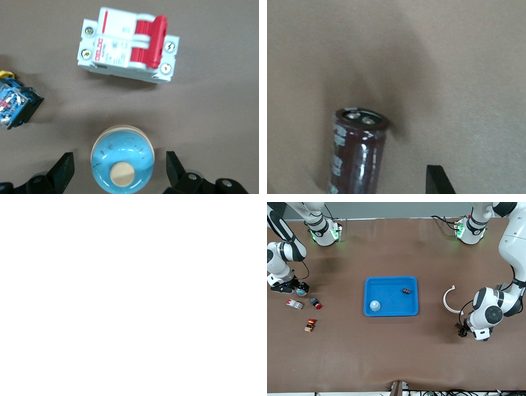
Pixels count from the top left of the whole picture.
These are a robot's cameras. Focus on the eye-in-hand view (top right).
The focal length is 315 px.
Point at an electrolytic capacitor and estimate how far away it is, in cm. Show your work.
Location: (354, 170)
Edges: (331, 168), (379, 175)
Apparent span = sqrt((379 - 331)**2 + (175 - 168)**2) = 49 px
Actual span ~ 2.6 cm
Distance = focal length * actual span / apparent span = 315 * 2.6 / 49 = 16.7 cm
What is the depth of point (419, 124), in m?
0.181
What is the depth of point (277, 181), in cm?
19.4
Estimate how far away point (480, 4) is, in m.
0.166
